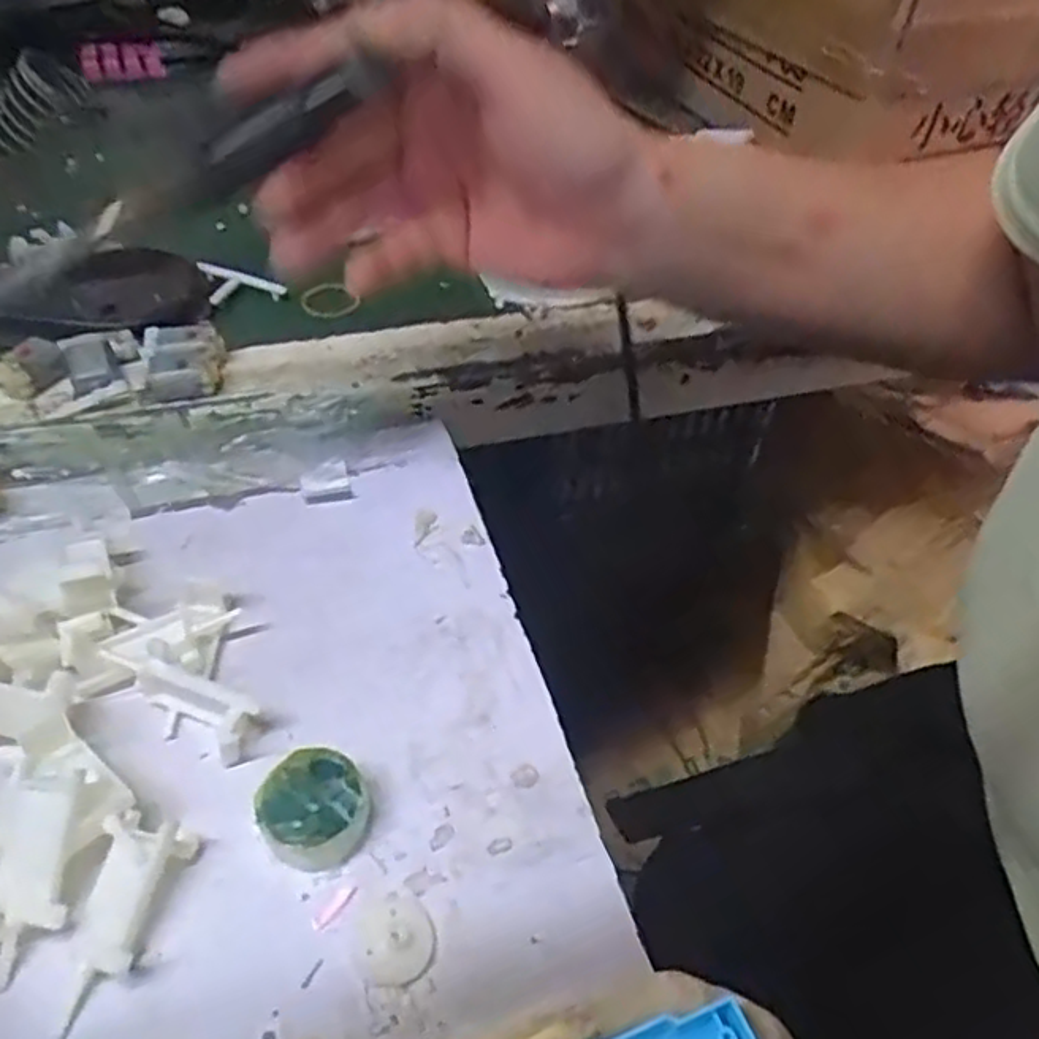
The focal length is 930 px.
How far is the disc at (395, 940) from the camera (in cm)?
26.8
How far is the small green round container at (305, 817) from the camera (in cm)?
28.9
